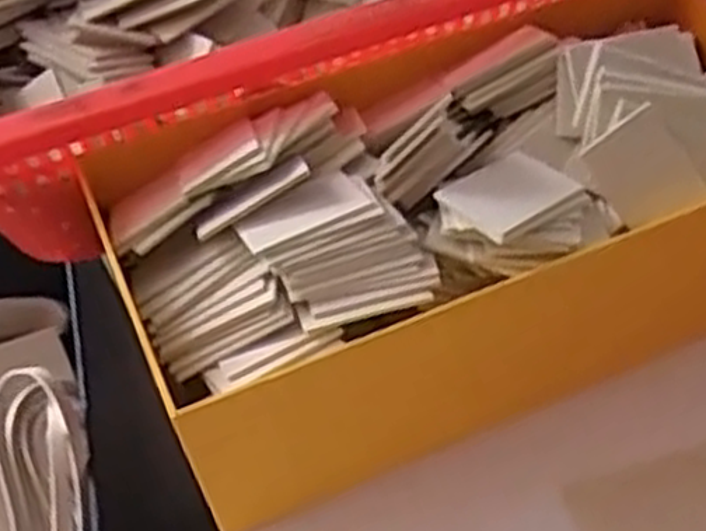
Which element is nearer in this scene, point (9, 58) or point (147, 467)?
point (9, 58)

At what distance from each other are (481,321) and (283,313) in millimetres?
79

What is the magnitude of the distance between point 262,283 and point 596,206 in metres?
0.148

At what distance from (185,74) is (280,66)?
4.1cm

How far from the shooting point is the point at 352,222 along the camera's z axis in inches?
16.69

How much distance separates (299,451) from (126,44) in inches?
9.60

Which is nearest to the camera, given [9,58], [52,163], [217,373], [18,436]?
[217,373]

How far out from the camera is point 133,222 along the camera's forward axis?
0.451 m

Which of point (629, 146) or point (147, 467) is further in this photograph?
point (147, 467)

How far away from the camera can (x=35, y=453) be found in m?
0.780

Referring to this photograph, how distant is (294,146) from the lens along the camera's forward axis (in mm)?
456

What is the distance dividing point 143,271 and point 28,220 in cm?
9.9

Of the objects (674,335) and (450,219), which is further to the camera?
(674,335)

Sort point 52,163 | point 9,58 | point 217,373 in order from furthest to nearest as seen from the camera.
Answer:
point 9,58, point 52,163, point 217,373

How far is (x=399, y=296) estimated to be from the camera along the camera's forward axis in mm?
415

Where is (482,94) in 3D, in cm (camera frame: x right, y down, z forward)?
(6.1, -7.9, 48.4)

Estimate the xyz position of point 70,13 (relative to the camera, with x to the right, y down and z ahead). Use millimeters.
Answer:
(-148, -132, 568)

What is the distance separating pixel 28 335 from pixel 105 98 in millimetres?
582

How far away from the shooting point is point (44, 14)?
573 millimetres

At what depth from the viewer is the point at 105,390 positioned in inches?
32.23

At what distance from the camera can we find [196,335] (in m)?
0.424

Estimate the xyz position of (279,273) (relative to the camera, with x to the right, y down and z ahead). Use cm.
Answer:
(-2.9, 0.4, 41.8)

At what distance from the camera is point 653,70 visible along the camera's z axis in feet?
1.506
